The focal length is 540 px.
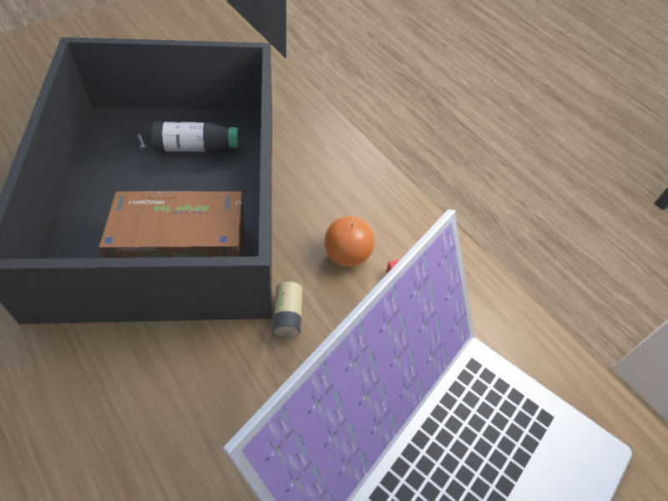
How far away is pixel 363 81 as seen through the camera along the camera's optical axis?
2.47 m

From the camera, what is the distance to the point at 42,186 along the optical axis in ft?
2.24

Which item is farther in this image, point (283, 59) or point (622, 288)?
point (622, 288)

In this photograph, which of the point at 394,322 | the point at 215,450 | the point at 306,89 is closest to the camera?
the point at 394,322

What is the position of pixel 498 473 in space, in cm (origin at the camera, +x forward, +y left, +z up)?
(57.3, -17.5, -23.6)

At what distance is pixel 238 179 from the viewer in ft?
2.62

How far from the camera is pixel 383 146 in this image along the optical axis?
2.23 metres

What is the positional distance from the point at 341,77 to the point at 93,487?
2210 mm

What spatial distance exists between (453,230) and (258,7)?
1.71 m

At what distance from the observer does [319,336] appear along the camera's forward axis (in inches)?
26.13

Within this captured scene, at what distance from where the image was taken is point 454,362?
644mm

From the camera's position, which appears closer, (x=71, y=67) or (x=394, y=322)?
(x=394, y=322)

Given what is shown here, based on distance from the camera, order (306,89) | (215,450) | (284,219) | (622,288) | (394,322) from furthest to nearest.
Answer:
(622,288) > (306,89) > (284,219) > (215,450) > (394,322)

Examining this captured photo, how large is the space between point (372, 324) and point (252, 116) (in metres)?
0.51

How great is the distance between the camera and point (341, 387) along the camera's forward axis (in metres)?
0.48

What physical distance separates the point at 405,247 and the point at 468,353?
17.5cm

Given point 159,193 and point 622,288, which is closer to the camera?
point 159,193

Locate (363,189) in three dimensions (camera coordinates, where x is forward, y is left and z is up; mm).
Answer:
(811, -45, 92)

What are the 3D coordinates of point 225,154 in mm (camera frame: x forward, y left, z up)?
(828, 167, 148)

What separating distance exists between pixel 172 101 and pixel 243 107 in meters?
0.11

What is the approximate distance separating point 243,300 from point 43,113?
35.7 centimetres

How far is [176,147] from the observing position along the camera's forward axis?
79.9cm

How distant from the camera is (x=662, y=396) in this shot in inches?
62.89
